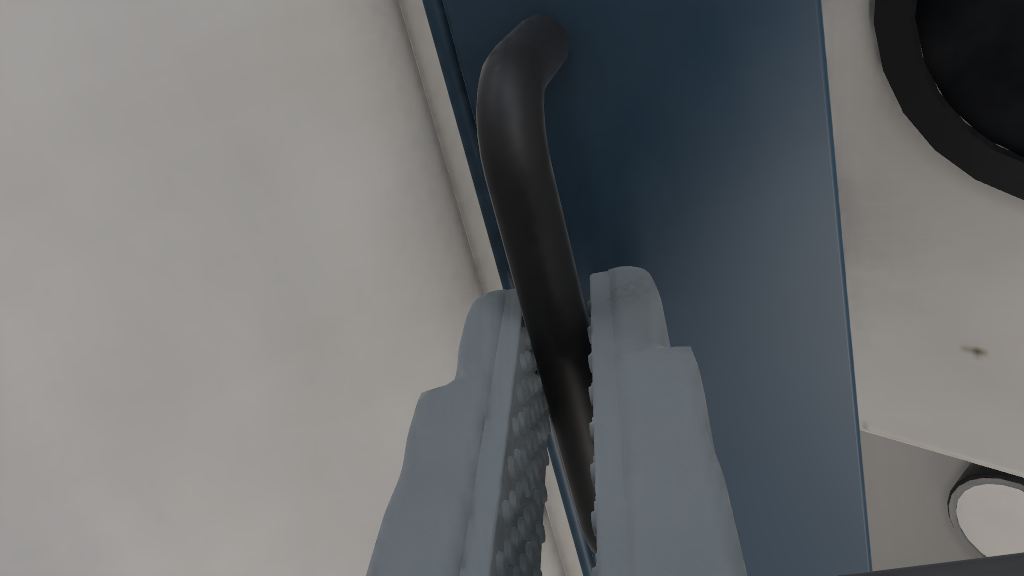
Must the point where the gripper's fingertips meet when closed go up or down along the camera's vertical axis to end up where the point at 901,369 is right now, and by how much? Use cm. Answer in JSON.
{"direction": "down", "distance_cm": 2.6}

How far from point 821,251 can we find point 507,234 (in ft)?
0.202

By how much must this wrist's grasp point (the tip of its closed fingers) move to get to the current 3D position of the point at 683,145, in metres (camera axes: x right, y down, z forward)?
(0.020, -0.032, -0.002)

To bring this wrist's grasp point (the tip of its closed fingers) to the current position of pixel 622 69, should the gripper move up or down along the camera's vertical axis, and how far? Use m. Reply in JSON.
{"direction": "up", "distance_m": 0.044}

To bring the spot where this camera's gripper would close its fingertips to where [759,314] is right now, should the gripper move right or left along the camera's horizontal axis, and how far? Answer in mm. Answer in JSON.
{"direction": "right", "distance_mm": 36}

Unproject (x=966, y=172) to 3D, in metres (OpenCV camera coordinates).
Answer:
(0.152, -0.039, 0.288)

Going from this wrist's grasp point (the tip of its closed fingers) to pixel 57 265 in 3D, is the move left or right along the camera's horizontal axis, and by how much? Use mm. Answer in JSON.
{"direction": "left", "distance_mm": 200}

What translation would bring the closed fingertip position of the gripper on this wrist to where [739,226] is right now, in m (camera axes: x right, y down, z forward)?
(0.031, -0.018, 0.003)

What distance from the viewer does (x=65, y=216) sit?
1.177ft

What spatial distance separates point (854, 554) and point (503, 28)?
13.1 centimetres

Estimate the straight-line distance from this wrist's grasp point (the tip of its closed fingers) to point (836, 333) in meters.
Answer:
0.051

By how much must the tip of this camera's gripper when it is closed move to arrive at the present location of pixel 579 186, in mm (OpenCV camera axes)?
(2, -26, 6)

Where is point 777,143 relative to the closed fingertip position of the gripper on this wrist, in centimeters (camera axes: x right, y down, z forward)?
(3.5, -3.2, -0.6)

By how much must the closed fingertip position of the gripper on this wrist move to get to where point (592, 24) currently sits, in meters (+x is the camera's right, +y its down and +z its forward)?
(0.003, -0.051, -0.008)

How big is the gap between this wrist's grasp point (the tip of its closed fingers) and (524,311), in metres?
0.020

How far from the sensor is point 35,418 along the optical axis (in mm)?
364

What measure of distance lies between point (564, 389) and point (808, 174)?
5.6 cm

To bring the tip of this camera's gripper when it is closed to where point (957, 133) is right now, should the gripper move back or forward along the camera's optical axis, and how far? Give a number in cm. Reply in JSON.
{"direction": "forward", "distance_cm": 13.2}

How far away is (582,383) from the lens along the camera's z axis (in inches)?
5.42

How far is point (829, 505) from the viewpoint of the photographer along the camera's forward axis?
0.588 feet
